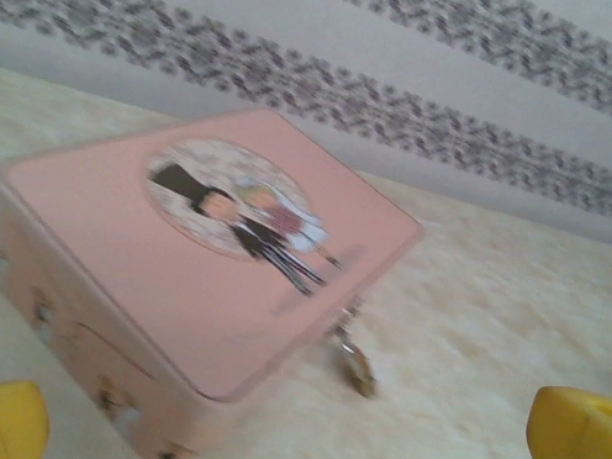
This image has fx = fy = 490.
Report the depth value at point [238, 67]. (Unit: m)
Somewhere near 0.513m.
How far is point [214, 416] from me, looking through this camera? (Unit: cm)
Around 20.4cm.
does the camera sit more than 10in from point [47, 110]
Yes.
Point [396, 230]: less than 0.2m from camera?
No.
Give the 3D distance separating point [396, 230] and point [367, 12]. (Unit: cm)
25.8cm
